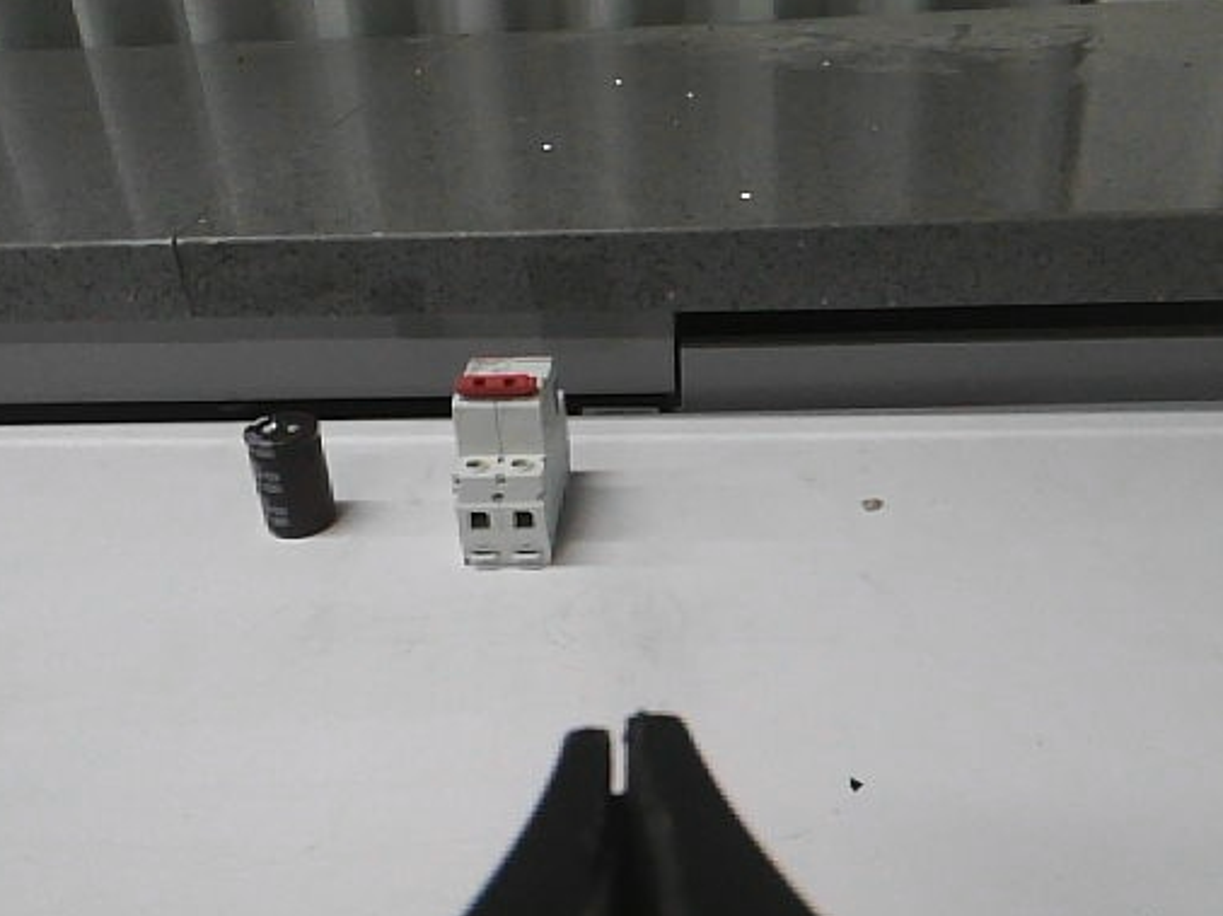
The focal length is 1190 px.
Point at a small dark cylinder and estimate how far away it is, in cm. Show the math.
Position in the image: (281, 443)
Endpoints: (276, 413), (307, 535)
Span in the image = sqrt((307 - 276)^2 + (535 - 413)^2) = 126 px
Actual span: about 5.2 cm
Depth = focal length * actual span / span in the image = 1190 * 5.2 / 126 = 49.1 cm
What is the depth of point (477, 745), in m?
0.382
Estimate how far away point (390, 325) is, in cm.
57.9
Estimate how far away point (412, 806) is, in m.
0.360
